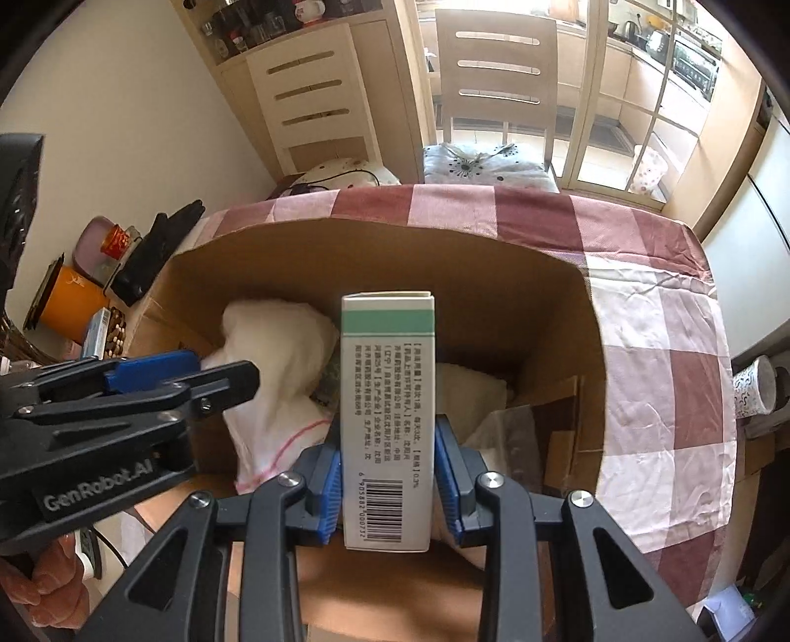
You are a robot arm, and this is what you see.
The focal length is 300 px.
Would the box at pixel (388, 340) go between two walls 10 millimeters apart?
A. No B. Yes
A
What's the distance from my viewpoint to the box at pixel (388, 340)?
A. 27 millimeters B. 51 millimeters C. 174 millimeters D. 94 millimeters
D
